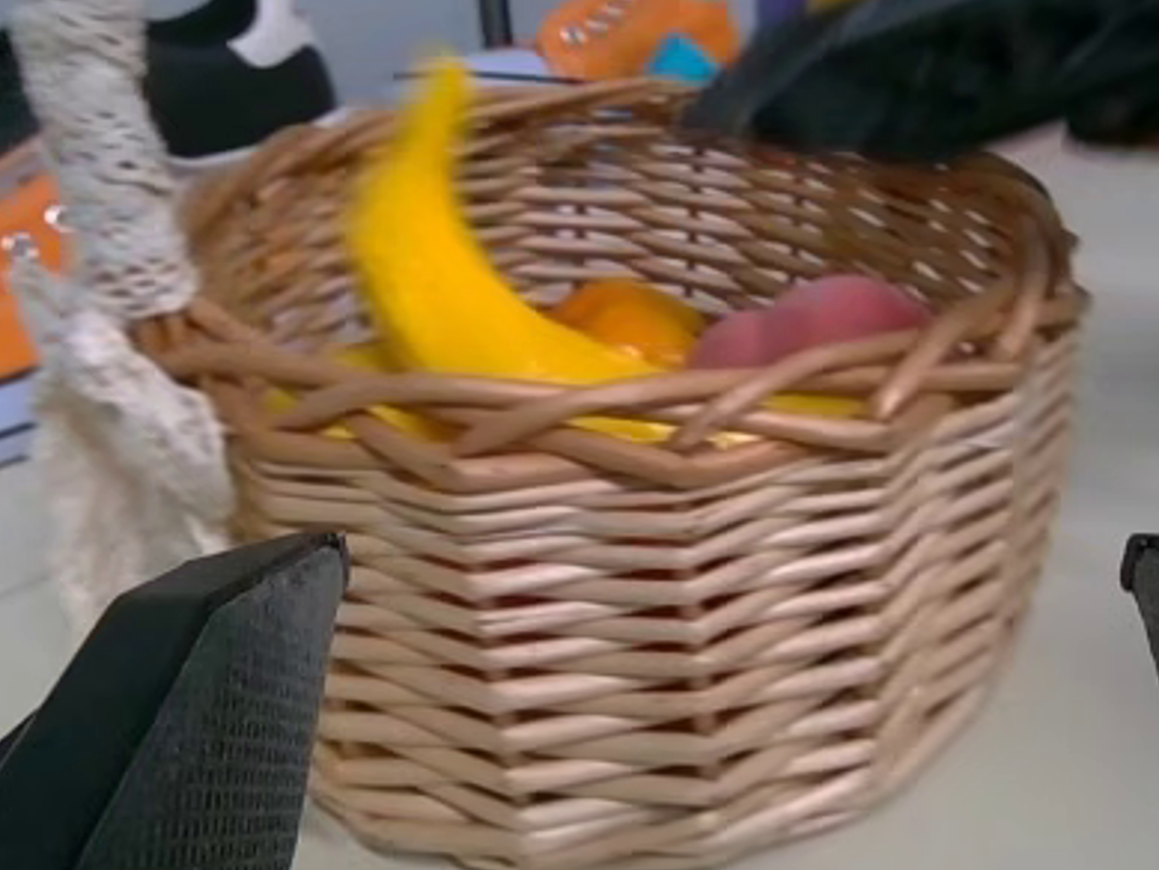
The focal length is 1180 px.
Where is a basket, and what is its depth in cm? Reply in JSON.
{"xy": [627, 656], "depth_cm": 19.2}
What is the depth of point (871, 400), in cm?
18.3
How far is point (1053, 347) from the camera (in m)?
0.216
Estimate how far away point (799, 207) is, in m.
0.317
